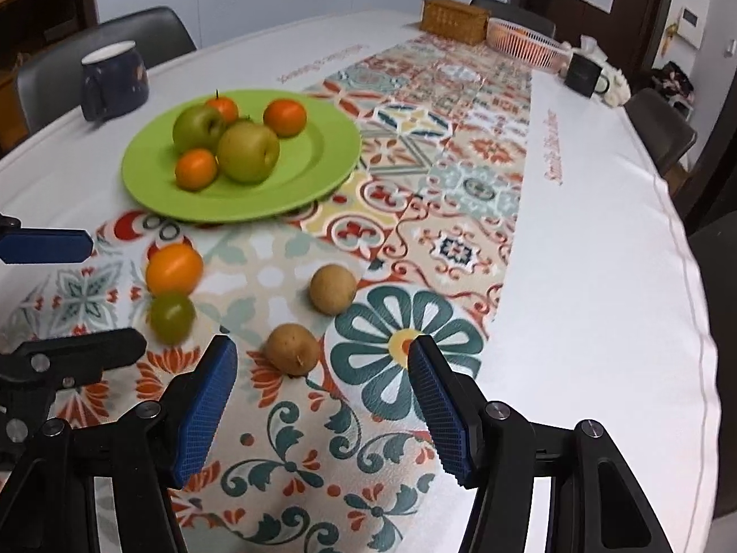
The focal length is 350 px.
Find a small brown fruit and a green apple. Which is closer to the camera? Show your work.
Small brown fruit: pixel (290, 347), depth ≈ 16.5 cm
Green apple: pixel (249, 148), depth ≈ 24.7 cm
Depths: 16.5 < 24.7
Closer to the camera: small brown fruit
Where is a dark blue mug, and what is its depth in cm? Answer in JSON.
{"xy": [114, 89], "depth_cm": 34.3}
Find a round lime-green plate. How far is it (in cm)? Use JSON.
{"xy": [318, 158], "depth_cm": 29.5}
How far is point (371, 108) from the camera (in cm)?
39.6
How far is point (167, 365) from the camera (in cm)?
17.6
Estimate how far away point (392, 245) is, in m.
0.25
